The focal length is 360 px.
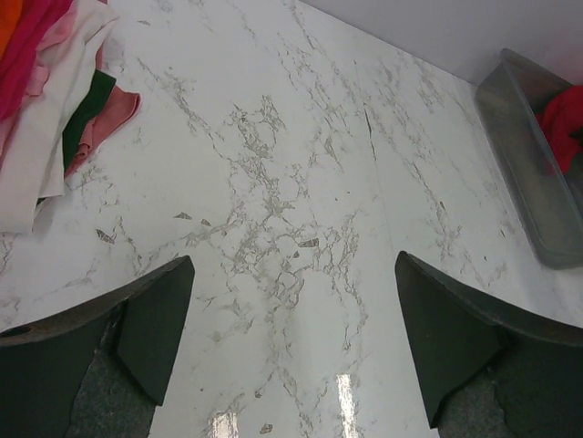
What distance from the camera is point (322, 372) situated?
0.312m

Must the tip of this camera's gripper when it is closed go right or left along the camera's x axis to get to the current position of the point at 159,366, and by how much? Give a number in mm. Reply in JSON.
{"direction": "left", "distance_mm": 42}

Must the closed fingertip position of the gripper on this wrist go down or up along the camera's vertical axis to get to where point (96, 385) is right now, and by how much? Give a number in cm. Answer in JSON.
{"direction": "down", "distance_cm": 1.8}

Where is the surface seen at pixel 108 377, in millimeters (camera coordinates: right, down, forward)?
(-44, 37, 83)

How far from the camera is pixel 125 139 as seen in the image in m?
0.313

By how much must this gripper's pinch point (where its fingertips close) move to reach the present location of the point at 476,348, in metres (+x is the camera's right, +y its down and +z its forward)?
(0.044, 0.012, -0.066)

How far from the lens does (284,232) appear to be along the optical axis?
0.354m

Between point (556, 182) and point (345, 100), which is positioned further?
point (556, 182)

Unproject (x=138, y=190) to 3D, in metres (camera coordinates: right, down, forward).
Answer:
(-0.134, -0.026, 0.300)

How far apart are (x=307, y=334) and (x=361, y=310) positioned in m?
0.068

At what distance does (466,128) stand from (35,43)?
62.3cm

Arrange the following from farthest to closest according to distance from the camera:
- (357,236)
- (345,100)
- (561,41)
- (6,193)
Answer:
(561,41), (345,100), (357,236), (6,193)

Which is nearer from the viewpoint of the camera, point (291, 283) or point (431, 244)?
point (291, 283)

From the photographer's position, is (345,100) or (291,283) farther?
(345,100)

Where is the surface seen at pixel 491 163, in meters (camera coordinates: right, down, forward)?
(0.342, -0.100, 0.623)

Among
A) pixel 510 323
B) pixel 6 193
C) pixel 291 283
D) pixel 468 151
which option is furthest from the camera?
pixel 468 151

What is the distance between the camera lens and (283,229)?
35.5 cm

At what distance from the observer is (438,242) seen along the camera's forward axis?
46.3 cm

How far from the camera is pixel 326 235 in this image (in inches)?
14.84

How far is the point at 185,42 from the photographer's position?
396mm

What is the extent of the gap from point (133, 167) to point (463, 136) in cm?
53.7

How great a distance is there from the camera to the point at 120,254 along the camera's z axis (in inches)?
10.74

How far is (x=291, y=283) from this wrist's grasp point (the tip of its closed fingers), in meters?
0.188

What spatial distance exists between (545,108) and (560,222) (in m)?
0.355

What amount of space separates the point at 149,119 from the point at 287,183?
0.485 feet

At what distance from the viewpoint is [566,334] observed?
0.071 m

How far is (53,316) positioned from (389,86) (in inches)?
22.55
